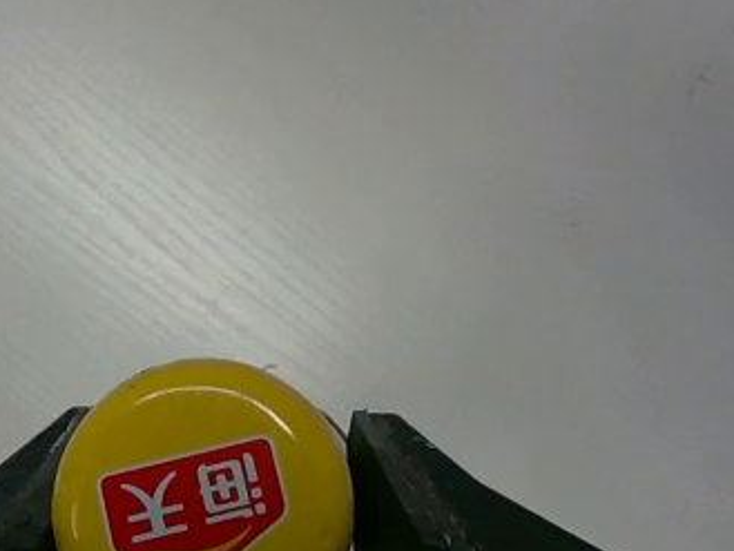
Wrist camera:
please estimate depth for the spot at (105, 130)
Report lengths in centimeters.
Answer:
29.5 cm
how far is it the spot at (603, 72) to the spot at (545, 358)
Report lengths in centimeters.
Answer:
10.2 cm
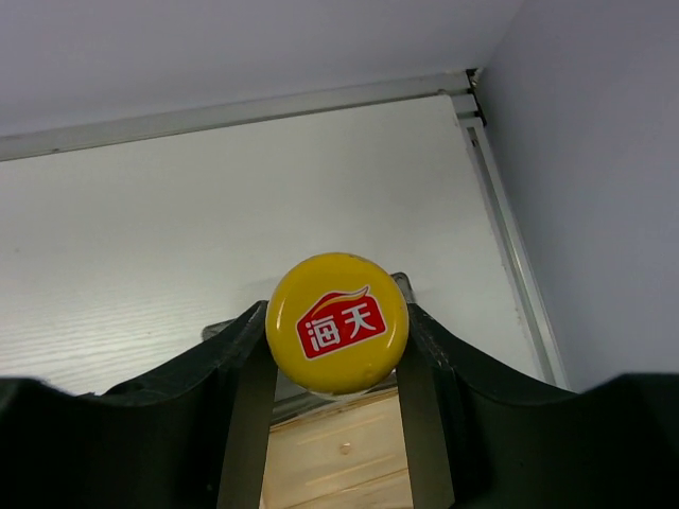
please estimate depth for the spot at (643, 256)
Report lengths in centimeters.
Answer:
30.5 cm
how far is it the spot at (394, 259) to the spot at (37, 310)
Report lengths in centimeters.
Answer:
31.8 cm
